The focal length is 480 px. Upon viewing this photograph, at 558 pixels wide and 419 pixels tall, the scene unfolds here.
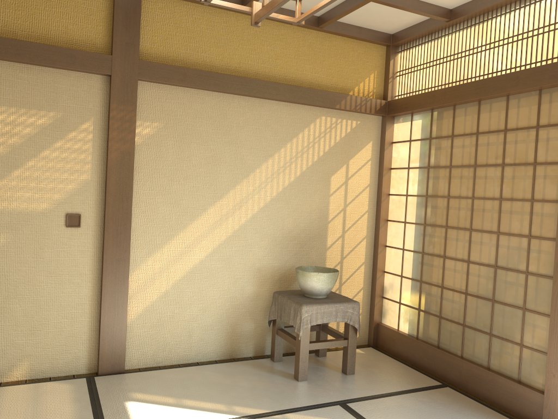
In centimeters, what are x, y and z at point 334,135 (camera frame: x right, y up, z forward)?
(51, 69, 446)

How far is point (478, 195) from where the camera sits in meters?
3.71

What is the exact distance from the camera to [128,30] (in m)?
3.56

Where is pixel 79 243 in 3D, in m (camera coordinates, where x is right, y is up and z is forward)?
(-1.47, -0.25, 3.57)

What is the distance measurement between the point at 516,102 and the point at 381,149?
142 centimetres

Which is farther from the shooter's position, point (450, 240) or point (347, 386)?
point (450, 240)

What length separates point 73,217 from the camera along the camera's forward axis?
11.6 ft

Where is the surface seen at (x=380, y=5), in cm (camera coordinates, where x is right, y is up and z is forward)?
(82, 166, 393)

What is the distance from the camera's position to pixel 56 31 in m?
3.43

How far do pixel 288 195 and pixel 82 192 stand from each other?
5.56 ft

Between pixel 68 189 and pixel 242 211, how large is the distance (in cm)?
137

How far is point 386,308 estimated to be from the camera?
4663 millimetres

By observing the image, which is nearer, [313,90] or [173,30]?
[173,30]

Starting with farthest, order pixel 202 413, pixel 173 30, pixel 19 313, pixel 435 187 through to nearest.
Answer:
pixel 435 187 → pixel 173 30 → pixel 19 313 → pixel 202 413

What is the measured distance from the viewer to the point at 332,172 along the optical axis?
176 inches

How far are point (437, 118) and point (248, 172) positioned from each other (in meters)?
1.68

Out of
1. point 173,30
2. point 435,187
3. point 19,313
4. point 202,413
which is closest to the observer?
point 202,413

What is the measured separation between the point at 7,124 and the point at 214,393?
2.35 m

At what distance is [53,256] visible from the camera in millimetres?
3498

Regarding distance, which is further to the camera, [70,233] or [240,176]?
[240,176]

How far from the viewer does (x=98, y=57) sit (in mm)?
3488

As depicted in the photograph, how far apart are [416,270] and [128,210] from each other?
251 centimetres

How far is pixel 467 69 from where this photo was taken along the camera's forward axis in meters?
3.86
